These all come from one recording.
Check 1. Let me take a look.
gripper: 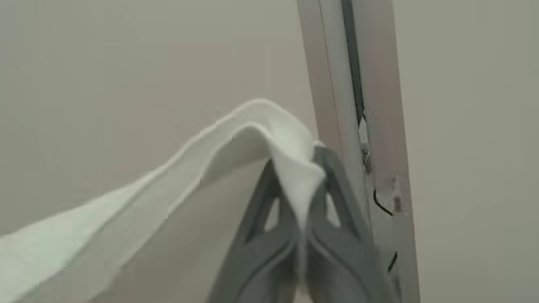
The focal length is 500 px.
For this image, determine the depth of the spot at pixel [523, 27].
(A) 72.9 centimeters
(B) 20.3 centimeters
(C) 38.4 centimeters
C
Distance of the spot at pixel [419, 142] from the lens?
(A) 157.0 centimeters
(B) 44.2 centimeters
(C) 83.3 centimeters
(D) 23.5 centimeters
B
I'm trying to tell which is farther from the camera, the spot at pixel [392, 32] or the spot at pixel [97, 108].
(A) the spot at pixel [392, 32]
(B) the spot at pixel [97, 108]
B
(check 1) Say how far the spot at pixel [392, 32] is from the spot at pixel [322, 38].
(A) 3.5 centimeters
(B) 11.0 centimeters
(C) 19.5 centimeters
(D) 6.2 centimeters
D
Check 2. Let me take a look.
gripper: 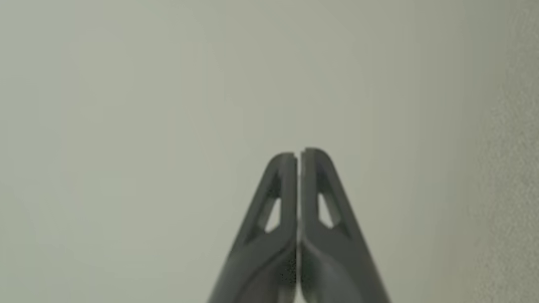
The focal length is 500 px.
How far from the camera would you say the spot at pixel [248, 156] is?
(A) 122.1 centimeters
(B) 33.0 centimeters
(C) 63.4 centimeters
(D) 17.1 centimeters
C
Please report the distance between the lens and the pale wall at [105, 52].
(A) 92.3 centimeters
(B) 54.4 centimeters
B
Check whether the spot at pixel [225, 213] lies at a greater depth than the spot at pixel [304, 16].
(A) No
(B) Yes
B
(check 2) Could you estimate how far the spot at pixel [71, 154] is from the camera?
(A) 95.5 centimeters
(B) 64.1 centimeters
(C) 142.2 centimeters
B
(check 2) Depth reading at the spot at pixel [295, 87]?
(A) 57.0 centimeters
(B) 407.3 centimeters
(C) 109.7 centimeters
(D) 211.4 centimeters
A
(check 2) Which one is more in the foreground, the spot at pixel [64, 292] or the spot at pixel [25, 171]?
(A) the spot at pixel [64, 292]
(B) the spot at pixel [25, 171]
B
